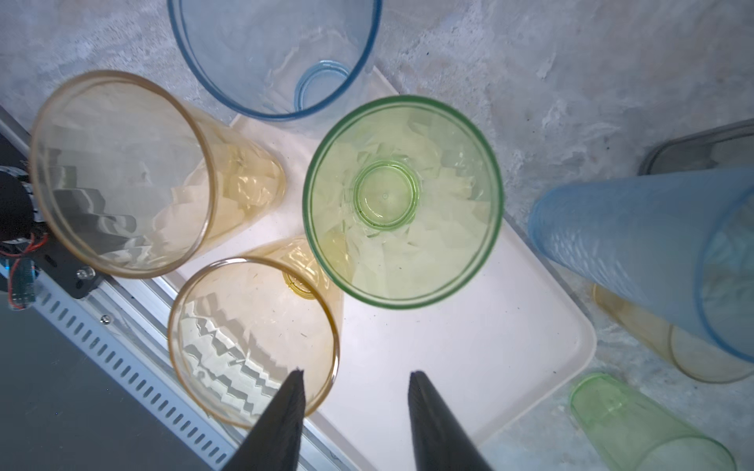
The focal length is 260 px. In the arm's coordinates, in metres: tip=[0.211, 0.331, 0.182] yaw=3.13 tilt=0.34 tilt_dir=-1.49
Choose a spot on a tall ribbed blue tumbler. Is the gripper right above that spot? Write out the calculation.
Tall ribbed blue tumbler: at (656, 236)
Spot straight below the gripper: (368, 267)
Error right in the image ≈ 0.138 m
Error up in the image ≈ 0.047 m
Image right, in the arm's axes = (cos(yaw), sin(yaw)) = (cos(3.13), sin(3.13)) = (-1.000, 0.012)
Image up, in the arm's axes = (-sin(yaw), cos(yaw)) = (-0.012, -1.000)
Move = error right × image right + error up × image up = 0.138 × (-1.000, 0.012) + 0.047 × (-0.012, -1.000) = (-0.139, -0.045) m
New position = tip + move = (0.211, 0.331) + (-0.139, -0.045) = (0.072, 0.286) m
Distance to move = √((-0.139)² + (-0.045)²) = 0.146 m
Lined up (within 0.02 m)? 0.146 ≥ 0.02, so no
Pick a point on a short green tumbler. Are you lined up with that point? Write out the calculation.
Short green tumbler: at (640, 439)
Spot straight below the gripper: (368, 267)
Error right in the image ≈ 0.208 m
Error up in the image ≈ -0.105 m
Image right, in the arm's axes = (cos(yaw), sin(yaw)) = (cos(3.13), sin(3.13)) = (-1.000, 0.012)
Image up, in the arm's axes = (-sin(yaw), cos(yaw)) = (-0.012, -1.000)
Move = error right × image right + error up × image up = 0.208 × (-1.000, 0.012) + (-0.105) × (-0.012, -1.000) = (-0.207, 0.107) m
New position = tip + move = (0.211, 0.331) + (-0.207, 0.107) = (0.004, 0.438) m
Distance to move = √((-0.207)² + 0.107²) = 0.233 m
Lined up (within 0.02 m)? 0.233 ≥ 0.02, so no
